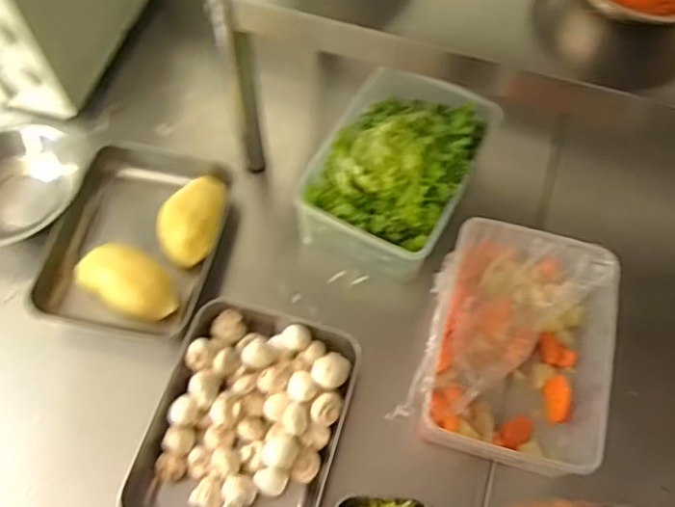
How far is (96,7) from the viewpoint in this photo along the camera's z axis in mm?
831

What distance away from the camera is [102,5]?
0.846 meters

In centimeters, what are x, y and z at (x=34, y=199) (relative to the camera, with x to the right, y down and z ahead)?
(-40.2, -7.2, 80.5)

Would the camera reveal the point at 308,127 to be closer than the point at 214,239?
No

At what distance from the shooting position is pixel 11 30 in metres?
0.741

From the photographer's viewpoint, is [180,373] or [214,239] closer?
[180,373]

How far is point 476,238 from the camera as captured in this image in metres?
0.708

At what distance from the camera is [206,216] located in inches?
30.55

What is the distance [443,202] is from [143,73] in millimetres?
544

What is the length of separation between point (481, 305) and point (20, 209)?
0.608 m

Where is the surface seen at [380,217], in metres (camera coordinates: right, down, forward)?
(0.053, -0.044, 0.745)

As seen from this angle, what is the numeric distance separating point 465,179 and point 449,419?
0.283 metres

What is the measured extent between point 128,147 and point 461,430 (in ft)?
1.882

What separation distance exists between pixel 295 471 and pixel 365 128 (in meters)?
0.429

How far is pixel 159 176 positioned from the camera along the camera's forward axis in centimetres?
90.8

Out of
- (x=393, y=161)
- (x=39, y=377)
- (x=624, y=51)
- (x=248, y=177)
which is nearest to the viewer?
(x=624, y=51)

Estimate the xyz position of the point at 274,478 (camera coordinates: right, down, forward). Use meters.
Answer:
(-0.065, 0.235, 0.636)

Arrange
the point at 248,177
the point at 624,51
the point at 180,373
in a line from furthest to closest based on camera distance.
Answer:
the point at 248,177
the point at 180,373
the point at 624,51

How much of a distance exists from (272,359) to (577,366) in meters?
0.354

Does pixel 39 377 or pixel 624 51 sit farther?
pixel 39 377

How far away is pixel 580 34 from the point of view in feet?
2.042

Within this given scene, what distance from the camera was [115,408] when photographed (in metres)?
1.205

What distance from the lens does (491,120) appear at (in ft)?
2.628
